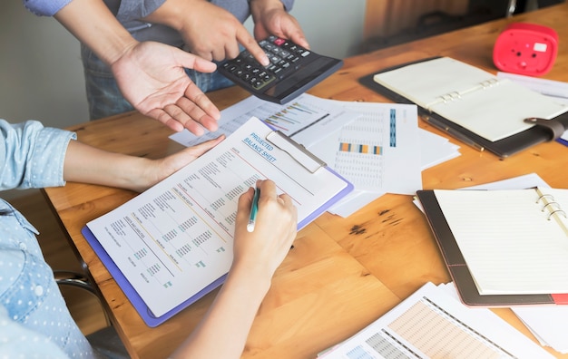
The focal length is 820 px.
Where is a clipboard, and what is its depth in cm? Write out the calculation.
Location: (272, 140)
Edges: (122, 289), (321, 161)
Apparent span = √((321 − 122)² + (289 − 161)²) = 237 px
Actual span ≈ 29.2 cm
Depth = focal length × actual span ÷ apparent span = 820 × 29.2 ÷ 237 = 101.0 cm
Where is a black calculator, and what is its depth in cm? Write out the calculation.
Location: (279, 70)
Edges: (220, 72), (342, 64)
Apparent span = √((342 − 220)² + (72 − 64)²) = 122 px
Actual span ≈ 18.4 cm
Depth = focal length × actual span ÷ apparent span = 820 × 18.4 ÷ 122 = 123.7 cm
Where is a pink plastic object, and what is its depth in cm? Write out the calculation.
Location: (525, 49)
Edges: (493, 53), (557, 45)
Apparent span = √((557 − 493)² + (53 − 45)²) = 64 px
Actual span ≈ 10.8 cm
Depth = focal length × actual span ÷ apparent span = 820 × 10.8 ÷ 64 = 138.4 cm
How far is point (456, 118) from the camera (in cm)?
122.9
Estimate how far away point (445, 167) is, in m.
1.144
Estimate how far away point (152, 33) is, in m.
1.331
